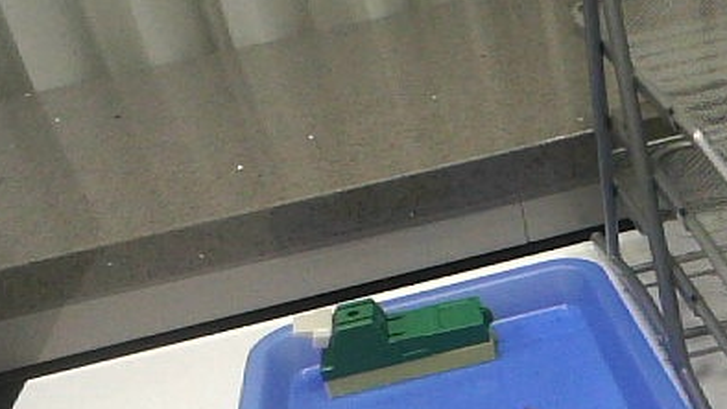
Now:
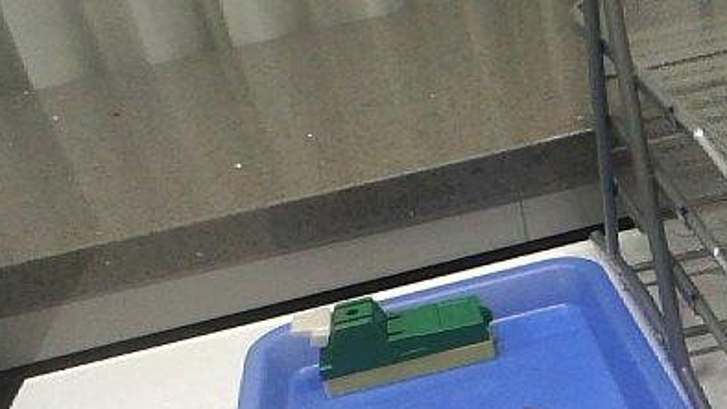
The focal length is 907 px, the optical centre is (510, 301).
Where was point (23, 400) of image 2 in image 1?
[24, 401]
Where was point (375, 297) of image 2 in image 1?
[376, 298]
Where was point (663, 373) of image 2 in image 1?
[663, 373]
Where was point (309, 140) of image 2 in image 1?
[310, 142]
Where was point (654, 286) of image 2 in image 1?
[654, 287]
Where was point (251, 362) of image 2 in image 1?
[253, 363]
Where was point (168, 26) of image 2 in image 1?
[169, 28]
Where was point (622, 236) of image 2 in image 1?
[622, 237]
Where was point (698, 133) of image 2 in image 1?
[697, 135]
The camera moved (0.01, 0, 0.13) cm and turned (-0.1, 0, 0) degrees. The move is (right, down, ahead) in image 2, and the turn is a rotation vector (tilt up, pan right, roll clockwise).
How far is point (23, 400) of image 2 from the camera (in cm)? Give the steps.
Same point in image 1: (24, 401)
Lens distortion: small
Corrected for the turn = (24, 401) rotated by (0.1, 0, 0) degrees = (24, 399)
Parallax in x = 24 - 23 = 1 px, too small to triangulate
Depth by eye ≈ 68.4 cm
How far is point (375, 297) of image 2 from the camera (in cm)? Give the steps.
Same point in image 1: (376, 298)
Lens distortion: small
Corrected for the turn = (376, 298) rotated by (0.1, 0, 0) degrees = (376, 296)
Parallax in x = 376 - 375 = 1 px, too small to triangulate
Depth by eye ≈ 72.2 cm
